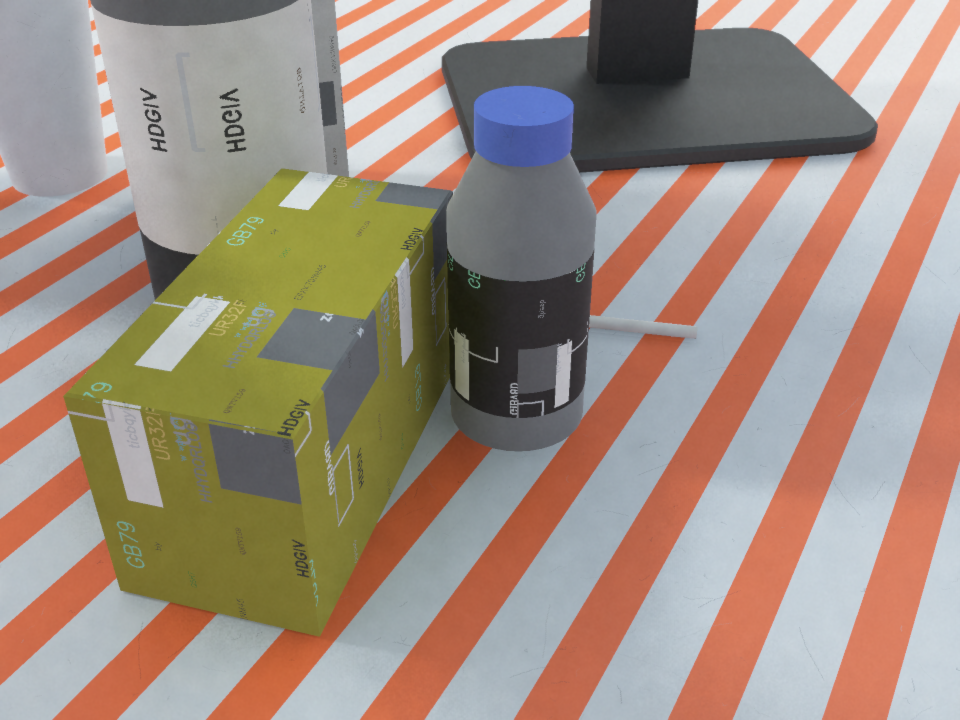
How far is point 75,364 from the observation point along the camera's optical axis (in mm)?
416

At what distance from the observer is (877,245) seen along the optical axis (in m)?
0.487

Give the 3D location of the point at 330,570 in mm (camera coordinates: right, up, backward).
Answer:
(-43, -60, -308)

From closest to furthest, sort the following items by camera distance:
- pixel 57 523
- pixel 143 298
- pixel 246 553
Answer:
pixel 246 553
pixel 57 523
pixel 143 298

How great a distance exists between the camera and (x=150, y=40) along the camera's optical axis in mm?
356

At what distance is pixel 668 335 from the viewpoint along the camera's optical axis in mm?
428

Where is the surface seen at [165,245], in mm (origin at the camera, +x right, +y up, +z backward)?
(-119, 43, -408)

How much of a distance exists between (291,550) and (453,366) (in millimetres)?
104

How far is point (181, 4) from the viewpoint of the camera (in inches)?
13.69

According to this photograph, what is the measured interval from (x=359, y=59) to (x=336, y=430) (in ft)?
1.422

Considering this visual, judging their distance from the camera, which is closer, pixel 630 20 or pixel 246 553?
pixel 246 553

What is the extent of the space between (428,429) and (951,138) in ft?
1.192

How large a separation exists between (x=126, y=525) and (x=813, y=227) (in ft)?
1.114

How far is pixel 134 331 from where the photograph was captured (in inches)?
11.84

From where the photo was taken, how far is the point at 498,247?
0.327 metres

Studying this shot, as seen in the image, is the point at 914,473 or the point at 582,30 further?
the point at 582,30

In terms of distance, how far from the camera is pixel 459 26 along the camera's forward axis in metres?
0.721

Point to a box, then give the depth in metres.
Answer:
(271, 399), 0.276 metres
